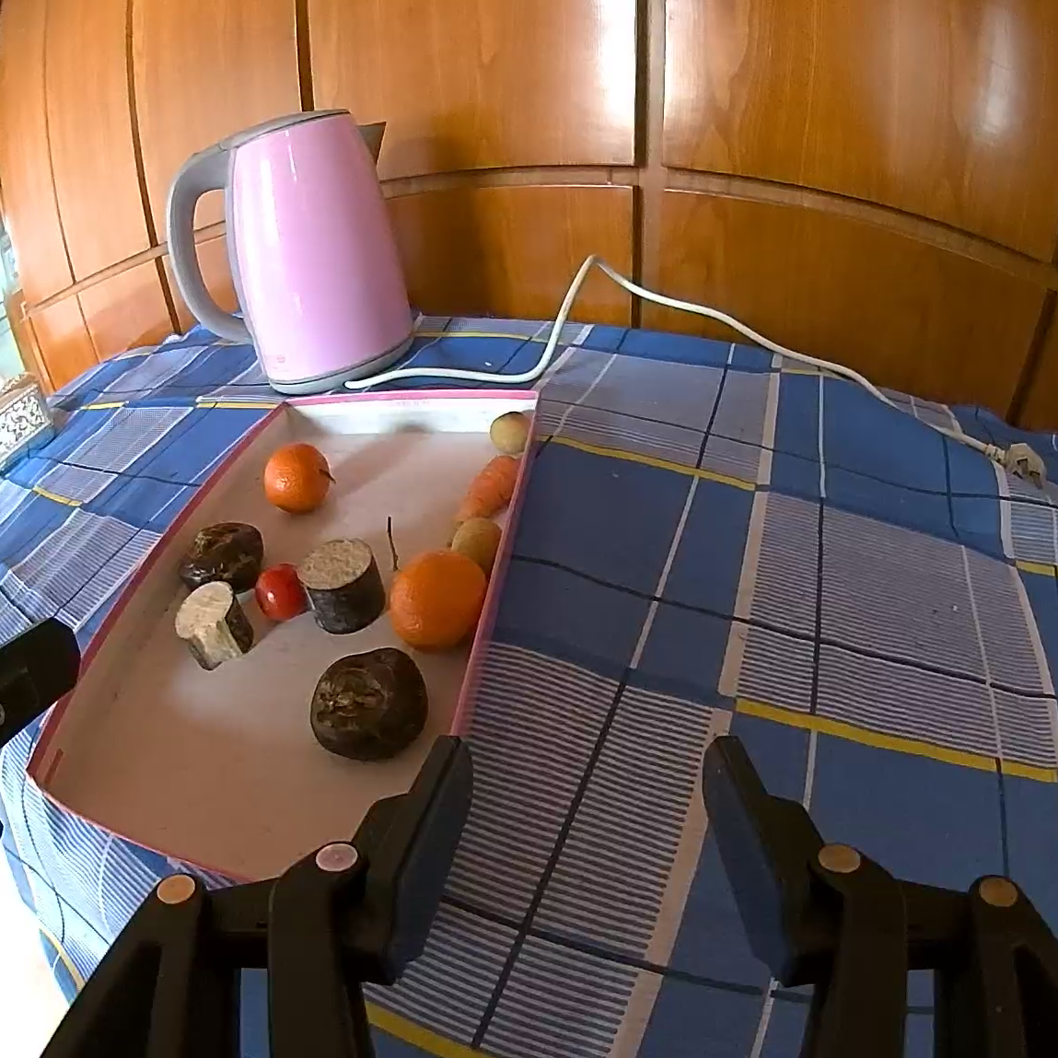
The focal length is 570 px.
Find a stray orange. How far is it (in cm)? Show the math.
Pixel: (437, 596)
Opposite edges: (417, 649), (454, 551)
Size in pixels = sqrt((454 - 417)^2 + (649 - 551)^2) = 105 px
True size: about 4.0 cm
Distance = focal length * true size / size in pixels = 570 * 4.0 / 105 = 21.7 cm
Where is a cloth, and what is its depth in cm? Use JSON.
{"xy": [1051, 687], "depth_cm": 21.4}
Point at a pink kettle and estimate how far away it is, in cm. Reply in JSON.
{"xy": [314, 259], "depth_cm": 34.4}
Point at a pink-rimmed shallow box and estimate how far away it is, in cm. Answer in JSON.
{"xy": [207, 770], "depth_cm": 18.0}
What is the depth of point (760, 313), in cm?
45.1
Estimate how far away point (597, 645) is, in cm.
23.6
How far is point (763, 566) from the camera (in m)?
0.27
